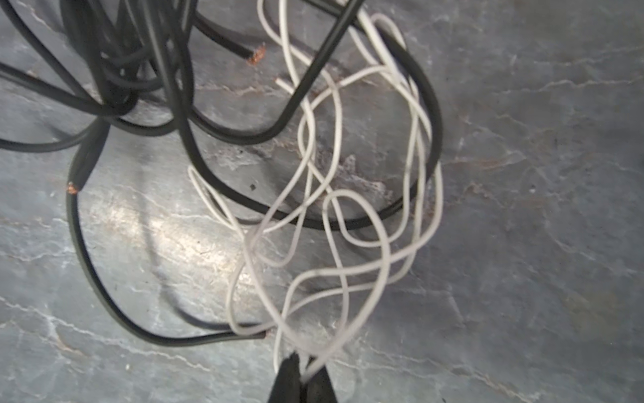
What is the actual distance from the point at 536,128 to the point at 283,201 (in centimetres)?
9.2

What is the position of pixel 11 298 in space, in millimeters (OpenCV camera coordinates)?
(-131, 38, 134)

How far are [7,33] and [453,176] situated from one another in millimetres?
175

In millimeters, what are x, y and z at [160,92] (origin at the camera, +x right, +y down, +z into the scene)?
(-61, -38, 120)

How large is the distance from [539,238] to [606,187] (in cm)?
2.7

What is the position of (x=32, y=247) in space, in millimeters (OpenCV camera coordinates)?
(-119, 18, 130)

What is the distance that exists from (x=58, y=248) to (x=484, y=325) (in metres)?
0.17

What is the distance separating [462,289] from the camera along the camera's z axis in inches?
5.18

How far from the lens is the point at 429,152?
0.12 meters

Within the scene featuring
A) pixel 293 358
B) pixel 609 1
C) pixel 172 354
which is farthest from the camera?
pixel 172 354

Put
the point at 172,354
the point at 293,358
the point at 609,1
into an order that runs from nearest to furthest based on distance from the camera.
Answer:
the point at 293,358, the point at 609,1, the point at 172,354

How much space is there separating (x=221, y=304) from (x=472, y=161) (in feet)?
0.35

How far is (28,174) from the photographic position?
0.411 ft

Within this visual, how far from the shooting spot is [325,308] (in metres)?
0.13

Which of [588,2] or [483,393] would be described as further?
[483,393]

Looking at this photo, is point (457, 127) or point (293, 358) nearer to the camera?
point (293, 358)

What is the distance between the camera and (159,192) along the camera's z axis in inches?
4.96

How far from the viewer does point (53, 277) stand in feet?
0.43

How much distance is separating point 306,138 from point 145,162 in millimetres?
63

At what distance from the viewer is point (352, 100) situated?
0.12 metres

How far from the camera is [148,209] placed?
127 mm

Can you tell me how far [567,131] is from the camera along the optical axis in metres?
0.12
